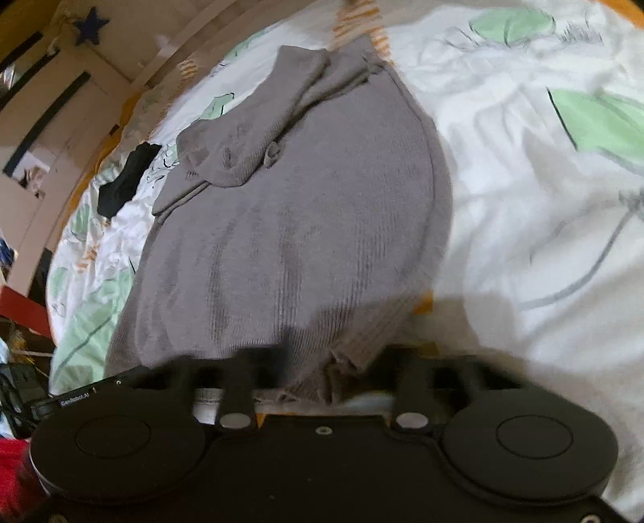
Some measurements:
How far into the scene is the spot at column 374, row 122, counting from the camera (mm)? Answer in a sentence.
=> I'd say 235 millimetres.
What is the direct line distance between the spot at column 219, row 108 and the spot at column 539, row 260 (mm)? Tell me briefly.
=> Around 678 millimetres.
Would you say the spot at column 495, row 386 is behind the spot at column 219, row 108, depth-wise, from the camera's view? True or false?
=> false
